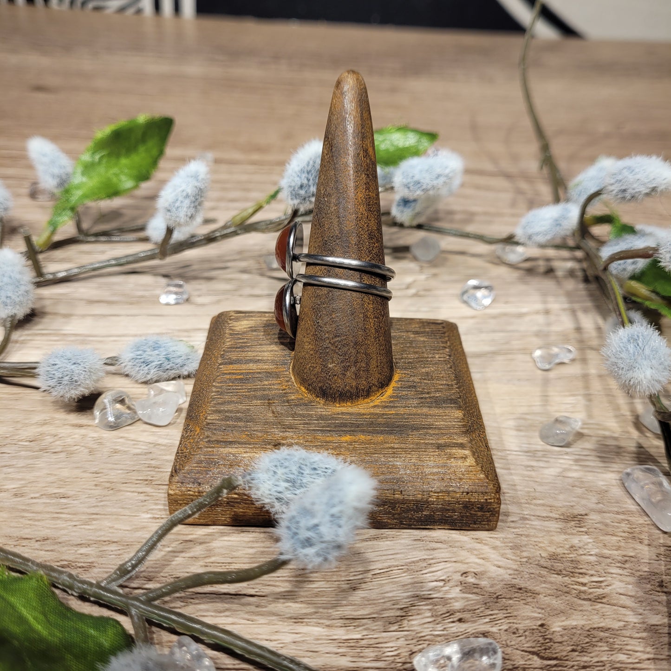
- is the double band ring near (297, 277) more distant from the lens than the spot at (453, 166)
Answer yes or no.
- No.
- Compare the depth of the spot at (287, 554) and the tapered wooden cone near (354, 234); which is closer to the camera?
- The spot at (287, 554).
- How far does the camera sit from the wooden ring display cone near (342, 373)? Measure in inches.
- About 8.4 in.
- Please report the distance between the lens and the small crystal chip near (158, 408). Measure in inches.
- About 8.9 in.
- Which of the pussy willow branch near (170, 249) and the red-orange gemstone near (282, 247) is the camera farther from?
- The pussy willow branch.
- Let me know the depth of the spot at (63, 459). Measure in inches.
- About 8.5 in.
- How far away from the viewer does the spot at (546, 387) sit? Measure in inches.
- About 9.6 in.
